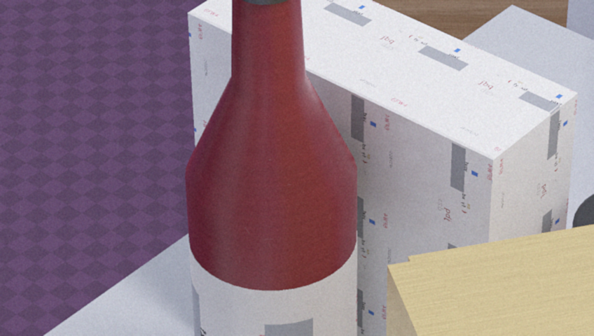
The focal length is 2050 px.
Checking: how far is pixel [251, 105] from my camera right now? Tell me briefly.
That's 86.0 centimeters.
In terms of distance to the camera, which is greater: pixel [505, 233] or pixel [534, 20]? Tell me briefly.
The more distant is pixel [534, 20].
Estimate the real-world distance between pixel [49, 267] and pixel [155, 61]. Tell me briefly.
Just about 46.4 centimeters.
